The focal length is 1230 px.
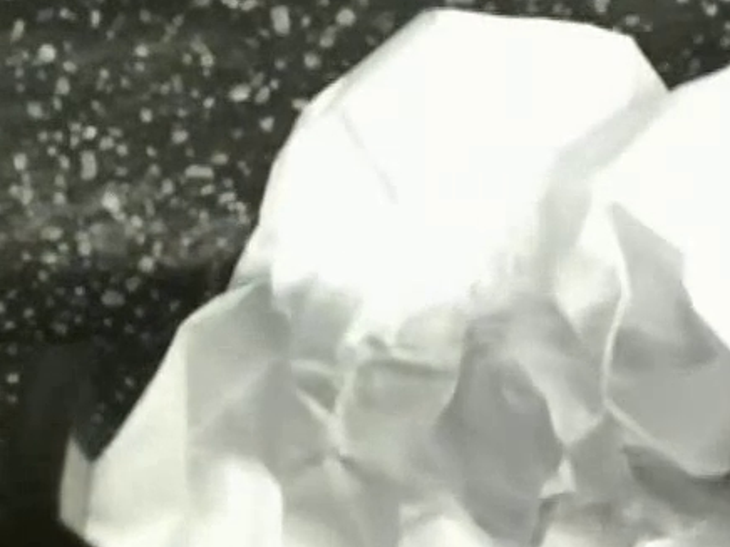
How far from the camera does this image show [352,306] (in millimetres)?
165

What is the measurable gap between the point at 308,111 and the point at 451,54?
0.02 meters

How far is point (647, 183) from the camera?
161mm

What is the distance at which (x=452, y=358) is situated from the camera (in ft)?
0.54

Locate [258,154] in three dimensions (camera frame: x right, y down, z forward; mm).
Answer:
(-15, -16, 167)

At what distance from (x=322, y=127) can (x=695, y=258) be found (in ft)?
0.16

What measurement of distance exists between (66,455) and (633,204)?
0.258 feet

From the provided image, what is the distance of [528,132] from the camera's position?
0.539ft

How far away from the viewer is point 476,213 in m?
0.16

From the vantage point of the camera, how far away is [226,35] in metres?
0.16

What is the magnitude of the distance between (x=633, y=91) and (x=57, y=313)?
0.09 meters

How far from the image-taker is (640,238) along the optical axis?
161 mm

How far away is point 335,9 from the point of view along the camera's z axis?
15.7 centimetres

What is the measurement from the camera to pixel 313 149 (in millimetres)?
163

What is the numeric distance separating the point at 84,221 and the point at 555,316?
0.06 meters

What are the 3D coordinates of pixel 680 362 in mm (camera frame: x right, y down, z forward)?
(39, 11, 162)

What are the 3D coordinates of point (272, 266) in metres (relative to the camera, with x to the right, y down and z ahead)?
(-0.013, -0.001, 0.169)
